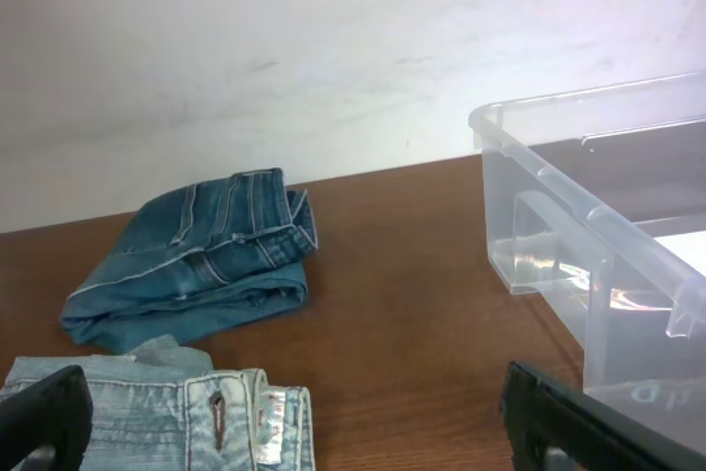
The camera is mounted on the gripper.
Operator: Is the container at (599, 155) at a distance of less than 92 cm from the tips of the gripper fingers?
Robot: yes
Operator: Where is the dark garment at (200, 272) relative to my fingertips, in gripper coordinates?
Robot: 8.5 cm to the left / 11.7 cm down / 24.4 cm forward
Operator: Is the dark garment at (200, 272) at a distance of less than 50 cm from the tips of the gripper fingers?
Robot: yes
